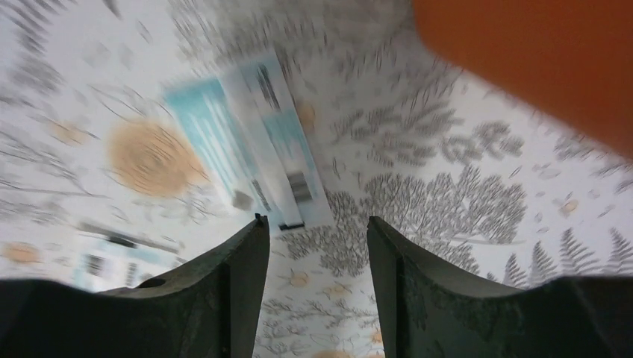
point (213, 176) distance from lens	18 centimeters.
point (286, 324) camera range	25 centimeters.
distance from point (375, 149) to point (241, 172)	8 centimeters.
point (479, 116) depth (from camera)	17 centimeters.
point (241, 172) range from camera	18 centimeters.
